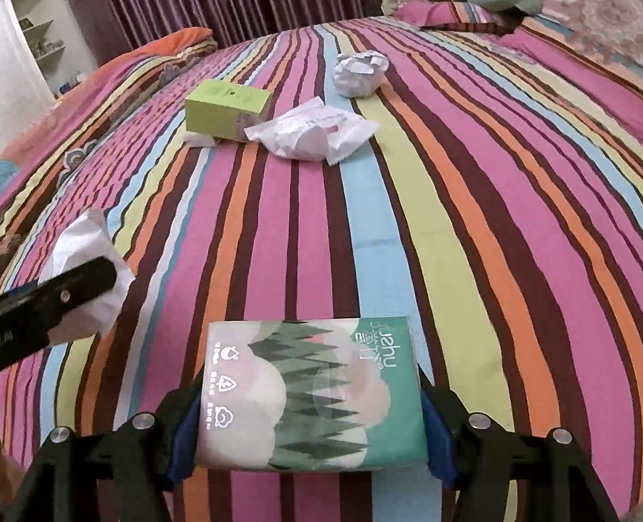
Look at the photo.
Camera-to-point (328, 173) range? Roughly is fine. Approximately 10 inches.
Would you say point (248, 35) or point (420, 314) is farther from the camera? Probably point (248, 35).
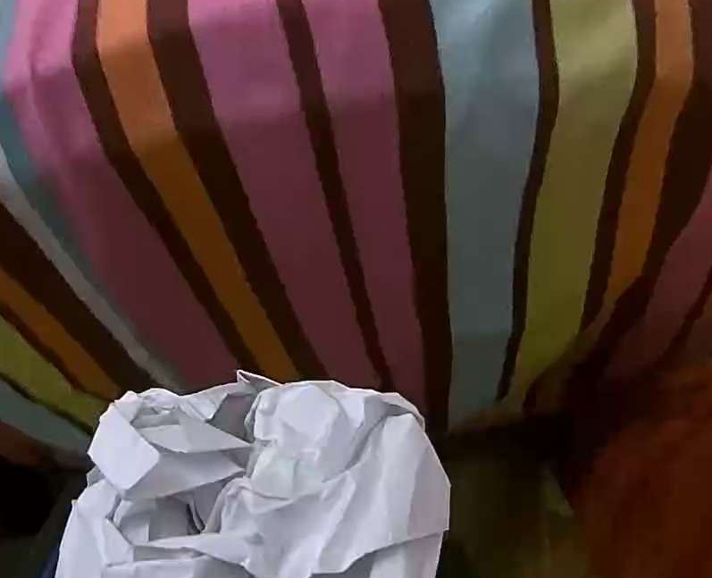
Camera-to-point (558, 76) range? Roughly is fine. Approximately 6 inches.
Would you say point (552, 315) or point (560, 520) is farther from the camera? Probably point (560, 520).
